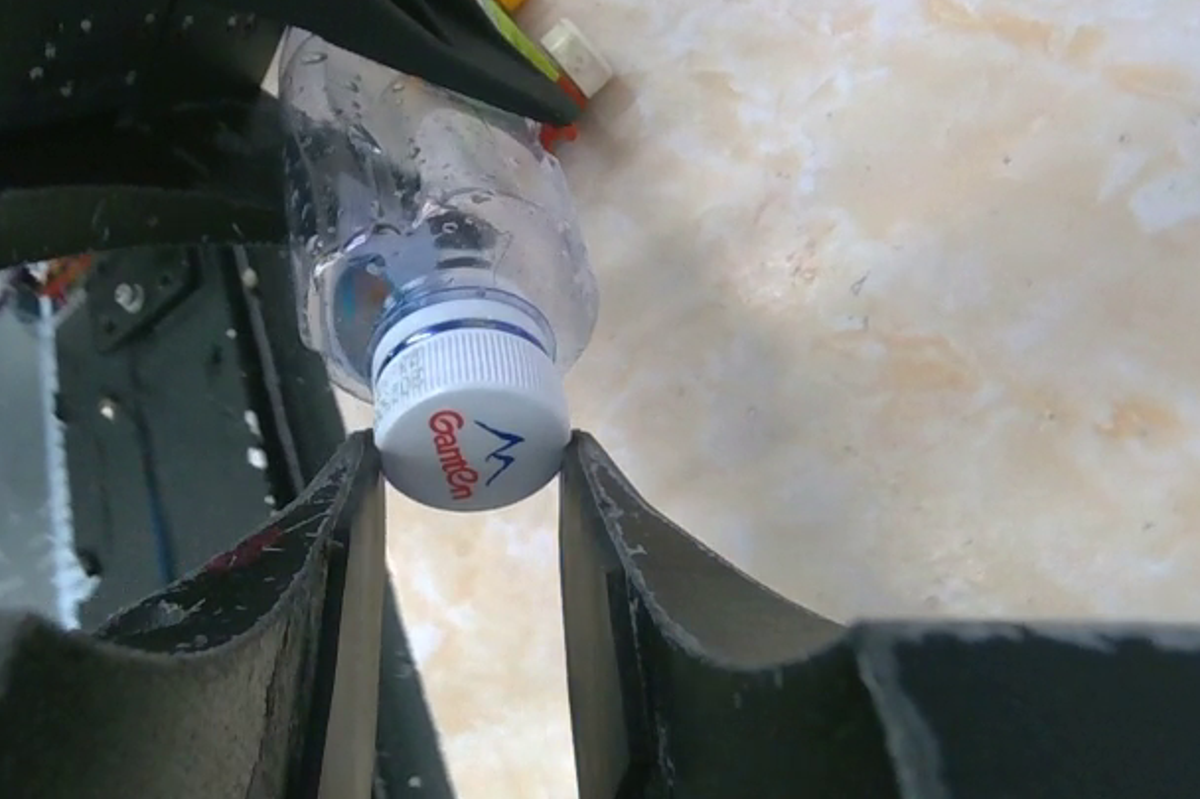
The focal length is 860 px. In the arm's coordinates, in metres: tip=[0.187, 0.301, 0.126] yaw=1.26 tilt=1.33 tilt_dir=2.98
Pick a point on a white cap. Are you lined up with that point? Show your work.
White cap: pixel (470, 429)
Going straight down, the gripper lands at: (479, 453)
Error right in the image: about 0.009 m
Error up in the image: about -0.001 m
Image right, in the arm's axes = (cos(yaw), sin(yaw)) = (cos(1.26), sin(1.26)) = (0.306, 0.952)
Image up, in the arm's axes = (-sin(yaw), cos(yaw)) = (-0.952, 0.306)
Move = error right * image right + error up * image up = 0.009 * (0.306, 0.952) + (-0.001) * (-0.952, 0.306) = (0.004, 0.008) m
Target = tip + move = (0.187, 0.301) + (0.004, 0.008) = (0.191, 0.309) m
Length of the move = sqrt(0.004^2 + 0.008^2) = 0.009 m
Lined up (within 0.02 m)? 0.009 < 0.02, so yes
